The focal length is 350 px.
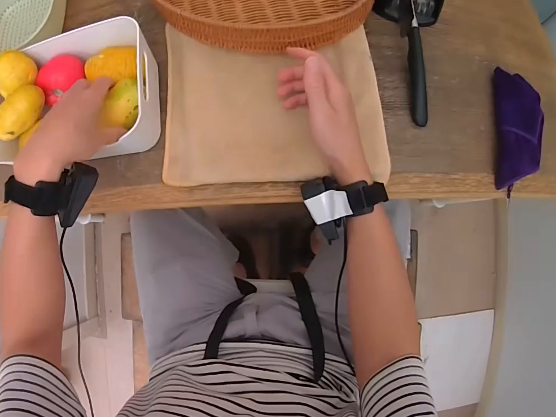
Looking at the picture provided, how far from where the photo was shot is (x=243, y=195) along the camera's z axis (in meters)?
0.447

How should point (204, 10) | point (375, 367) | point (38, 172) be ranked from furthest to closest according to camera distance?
point (204, 10), point (375, 367), point (38, 172)

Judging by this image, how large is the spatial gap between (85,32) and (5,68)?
4.84 inches

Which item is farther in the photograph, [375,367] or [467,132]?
[467,132]

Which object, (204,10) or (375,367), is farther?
(204,10)

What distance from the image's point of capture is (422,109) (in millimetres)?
445

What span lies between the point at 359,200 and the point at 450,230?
1.030 m

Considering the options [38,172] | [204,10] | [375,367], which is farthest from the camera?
[204,10]

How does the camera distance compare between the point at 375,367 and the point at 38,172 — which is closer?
the point at 38,172

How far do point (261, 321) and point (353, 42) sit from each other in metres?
0.402

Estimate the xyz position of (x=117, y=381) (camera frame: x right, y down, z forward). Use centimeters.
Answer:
(-55.8, 64.3, 106.4)

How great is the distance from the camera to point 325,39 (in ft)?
1.360

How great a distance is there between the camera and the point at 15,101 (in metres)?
0.351

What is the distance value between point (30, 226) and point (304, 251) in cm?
88.0

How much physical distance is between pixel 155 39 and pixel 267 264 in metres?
0.768

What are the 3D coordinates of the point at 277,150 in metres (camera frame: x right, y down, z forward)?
(0.001, -0.071, 0.427)

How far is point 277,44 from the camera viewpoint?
39.7 centimetres

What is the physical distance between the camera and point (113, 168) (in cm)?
44.6

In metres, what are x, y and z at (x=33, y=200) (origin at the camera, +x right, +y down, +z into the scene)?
(-0.218, -0.011, 0.258)

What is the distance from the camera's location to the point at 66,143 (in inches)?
11.00

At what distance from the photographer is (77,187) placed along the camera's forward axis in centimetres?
32.6

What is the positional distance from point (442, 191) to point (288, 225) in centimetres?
69.4

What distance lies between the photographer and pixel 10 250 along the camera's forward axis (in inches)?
10.24
